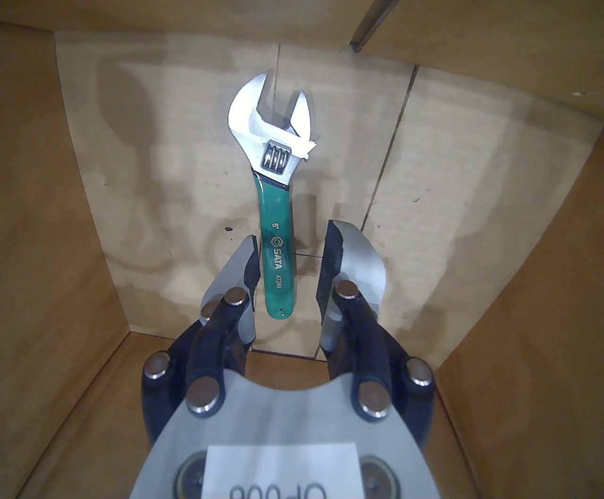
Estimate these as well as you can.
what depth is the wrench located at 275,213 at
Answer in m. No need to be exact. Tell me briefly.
0.13 m from the camera.

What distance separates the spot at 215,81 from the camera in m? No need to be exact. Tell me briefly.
About 0.11 m from the camera.

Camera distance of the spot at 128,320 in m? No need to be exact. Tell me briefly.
0.19 m from the camera.

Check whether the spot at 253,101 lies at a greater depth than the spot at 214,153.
no

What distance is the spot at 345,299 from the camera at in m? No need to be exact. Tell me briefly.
Depth: 0.09 m.

